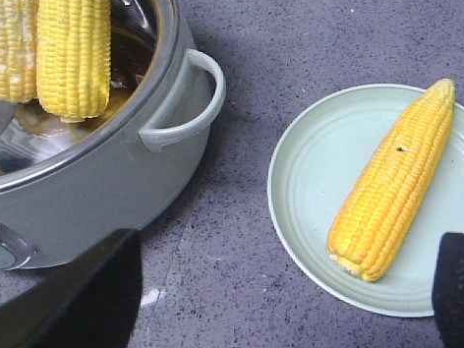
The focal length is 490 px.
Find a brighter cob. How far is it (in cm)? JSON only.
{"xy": [375, 218], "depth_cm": 33.9}
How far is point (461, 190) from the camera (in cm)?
39.6
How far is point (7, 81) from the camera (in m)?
0.358
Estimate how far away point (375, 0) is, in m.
0.528
